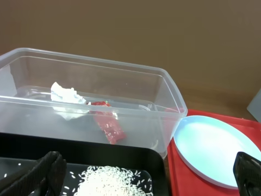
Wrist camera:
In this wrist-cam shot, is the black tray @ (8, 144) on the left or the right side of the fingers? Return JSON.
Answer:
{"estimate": "left"}
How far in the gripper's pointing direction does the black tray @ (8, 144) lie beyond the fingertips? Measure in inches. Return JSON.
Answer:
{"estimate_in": 4.7}
